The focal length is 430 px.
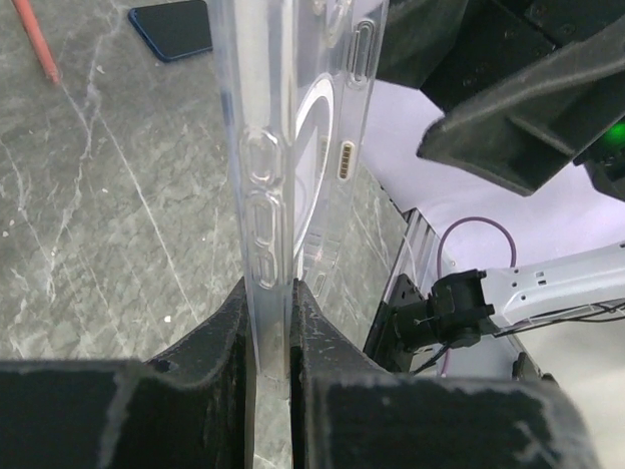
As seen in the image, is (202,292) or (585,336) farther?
(585,336)

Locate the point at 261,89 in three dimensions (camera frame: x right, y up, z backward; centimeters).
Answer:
(-0.9, 2.5, -7.3)

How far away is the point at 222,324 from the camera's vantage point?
9.9 centimetres

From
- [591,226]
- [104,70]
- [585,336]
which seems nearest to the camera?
[104,70]

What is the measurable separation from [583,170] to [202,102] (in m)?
0.598

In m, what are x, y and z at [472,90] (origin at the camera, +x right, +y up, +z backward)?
(0.075, 0.067, -0.205)

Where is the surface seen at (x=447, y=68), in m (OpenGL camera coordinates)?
(0.065, 0.080, -0.210)

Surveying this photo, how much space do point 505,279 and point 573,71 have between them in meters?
0.428

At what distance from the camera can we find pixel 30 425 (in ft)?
0.103

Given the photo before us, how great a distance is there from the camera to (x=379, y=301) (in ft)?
2.114

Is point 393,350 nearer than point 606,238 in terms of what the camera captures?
Yes

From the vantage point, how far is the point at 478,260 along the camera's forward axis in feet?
2.851

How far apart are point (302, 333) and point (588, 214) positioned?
799 mm

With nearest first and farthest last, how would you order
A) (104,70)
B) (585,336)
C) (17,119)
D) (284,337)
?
(284,337) → (17,119) → (104,70) → (585,336)

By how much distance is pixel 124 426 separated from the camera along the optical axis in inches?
1.25

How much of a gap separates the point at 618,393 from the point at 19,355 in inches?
52.99

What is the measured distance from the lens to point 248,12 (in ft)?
0.210

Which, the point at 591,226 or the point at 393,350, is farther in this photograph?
the point at 591,226

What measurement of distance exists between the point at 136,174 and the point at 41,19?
6.93 inches

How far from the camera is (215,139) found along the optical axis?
1.715ft

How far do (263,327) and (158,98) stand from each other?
45.1 cm

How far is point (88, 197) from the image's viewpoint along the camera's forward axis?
0.375 m

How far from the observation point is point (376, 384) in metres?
0.034
